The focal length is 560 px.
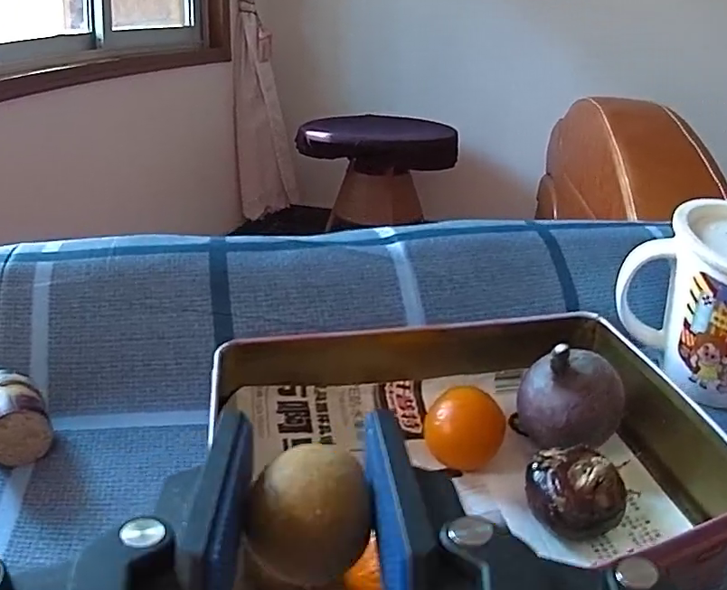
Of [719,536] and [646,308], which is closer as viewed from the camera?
[719,536]

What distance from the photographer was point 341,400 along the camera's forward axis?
0.27 meters

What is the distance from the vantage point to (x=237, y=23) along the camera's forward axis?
6.754 ft

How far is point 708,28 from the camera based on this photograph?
5.972 ft

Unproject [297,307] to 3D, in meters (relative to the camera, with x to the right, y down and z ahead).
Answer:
(-0.036, 0.007, 0.299)

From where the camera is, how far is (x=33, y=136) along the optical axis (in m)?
1.25

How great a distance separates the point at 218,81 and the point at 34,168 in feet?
3.27

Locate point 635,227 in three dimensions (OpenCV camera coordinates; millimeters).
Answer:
(203, -49, 375)

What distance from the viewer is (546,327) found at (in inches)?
10.99

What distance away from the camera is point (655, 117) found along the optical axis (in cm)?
118.3

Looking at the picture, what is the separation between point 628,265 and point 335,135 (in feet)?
5.47

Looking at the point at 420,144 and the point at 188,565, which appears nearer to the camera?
the point at 188,565

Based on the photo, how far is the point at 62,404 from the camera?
0.840 ft

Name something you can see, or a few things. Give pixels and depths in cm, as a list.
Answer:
- purple mangosteen (571, 398): 22.6 cm
- tan round fruit (306, 510): 9.4 cm
- tin box (684, 421): 21.3 cm
- blue checked bench (105, 322): 27.8 cm
- dark wrinkled fruit (574, 491): 19.4 cm

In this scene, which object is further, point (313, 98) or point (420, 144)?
point (313, 98)

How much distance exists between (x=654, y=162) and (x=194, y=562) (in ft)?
4.09

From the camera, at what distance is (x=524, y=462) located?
0.800ft

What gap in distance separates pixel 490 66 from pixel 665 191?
1.38 meters
